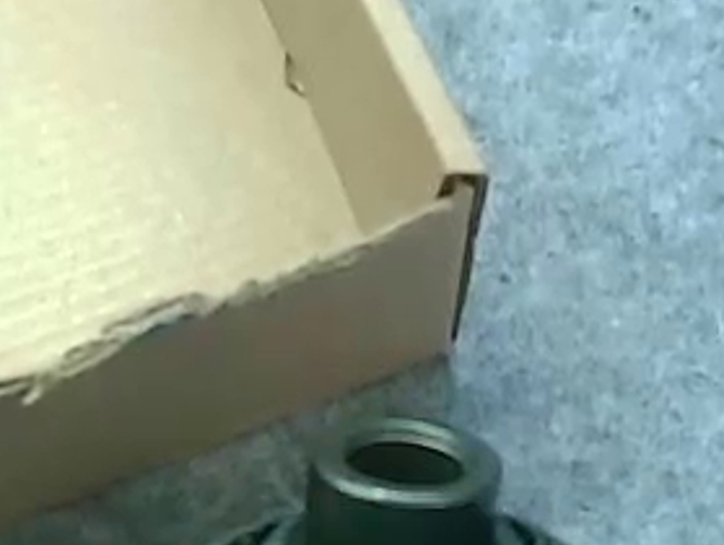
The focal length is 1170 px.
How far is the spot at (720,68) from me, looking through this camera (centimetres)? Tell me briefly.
About 19.8 cm.
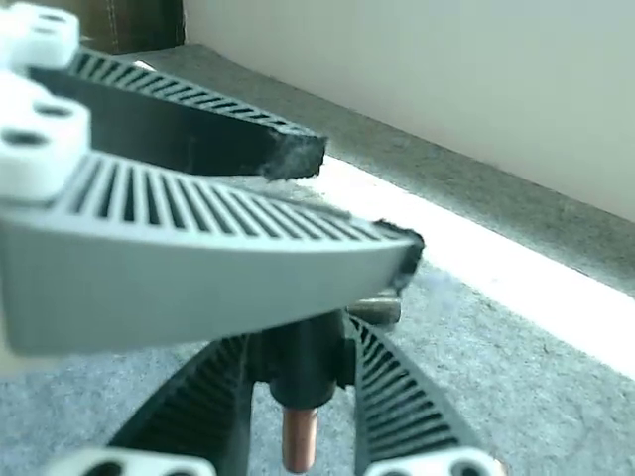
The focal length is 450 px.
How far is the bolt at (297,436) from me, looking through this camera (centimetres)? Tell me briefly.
About 12.2 cm.
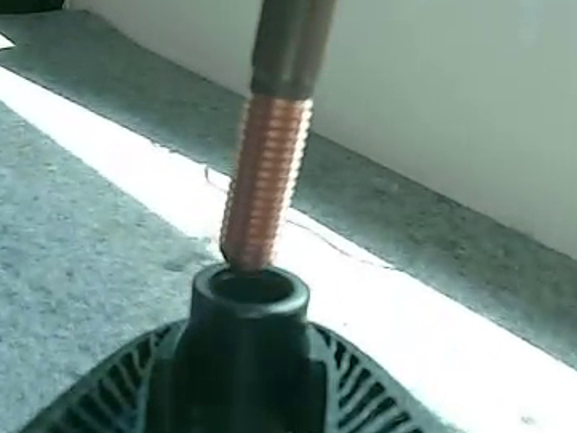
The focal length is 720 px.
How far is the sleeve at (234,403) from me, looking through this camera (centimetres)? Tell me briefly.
About 11.4 cm.
